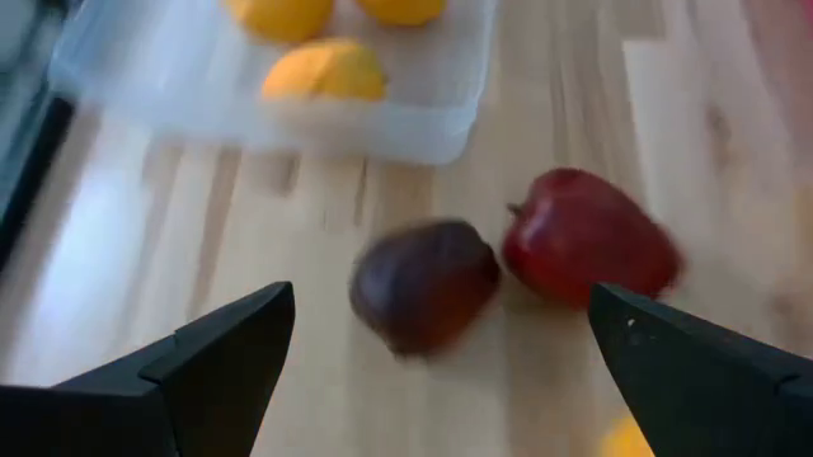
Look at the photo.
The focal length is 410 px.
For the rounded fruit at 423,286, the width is 2.8 in.
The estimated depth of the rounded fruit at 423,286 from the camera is 7.3 in.
